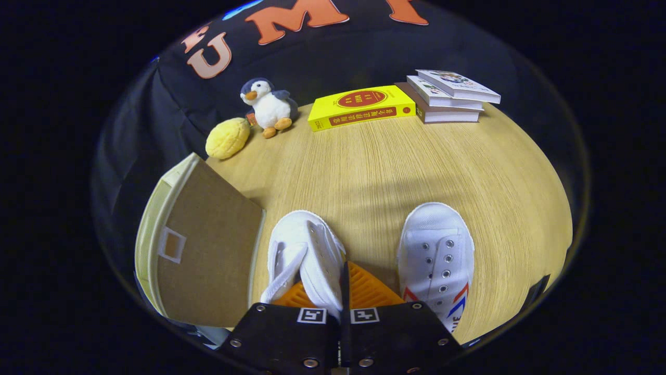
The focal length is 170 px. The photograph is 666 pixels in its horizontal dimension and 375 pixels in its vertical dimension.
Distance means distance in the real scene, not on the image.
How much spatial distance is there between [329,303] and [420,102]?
1.461 ft

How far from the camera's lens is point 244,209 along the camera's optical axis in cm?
23.9

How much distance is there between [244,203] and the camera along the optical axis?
241 millimetres

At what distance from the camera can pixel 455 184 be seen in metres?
0.218

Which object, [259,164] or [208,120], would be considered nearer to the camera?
[259,164]

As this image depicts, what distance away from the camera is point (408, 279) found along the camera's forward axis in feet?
0.432

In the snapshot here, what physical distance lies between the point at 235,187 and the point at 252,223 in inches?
7.09

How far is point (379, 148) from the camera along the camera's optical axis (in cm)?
30.7

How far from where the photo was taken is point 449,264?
0.121m

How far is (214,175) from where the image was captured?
18.4cm

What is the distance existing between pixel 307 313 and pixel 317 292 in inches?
1.09

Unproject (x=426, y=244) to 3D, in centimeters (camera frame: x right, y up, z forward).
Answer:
(8.5, -5.5, 14.1)

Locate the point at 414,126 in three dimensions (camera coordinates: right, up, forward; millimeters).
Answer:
(167, 169, 320)

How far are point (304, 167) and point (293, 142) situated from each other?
4.93 inches

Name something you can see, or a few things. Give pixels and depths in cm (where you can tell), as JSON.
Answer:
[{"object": "penguin toy", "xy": [268, 106], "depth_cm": 40.1}, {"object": "white canvas shoe", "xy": [304, 252], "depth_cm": 11.6}, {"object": "storage box", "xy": [155, 229]}, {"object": "yellow book", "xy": [361, 106], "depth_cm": 35.4}, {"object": "yellow round plush", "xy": [228, 138], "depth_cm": 42.0}, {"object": "wooden table", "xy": [364, 166], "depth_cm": 28.9}]

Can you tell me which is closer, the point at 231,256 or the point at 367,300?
the point at 367,300

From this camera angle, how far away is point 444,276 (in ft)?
0.383

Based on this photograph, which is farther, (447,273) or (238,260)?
(238,260)
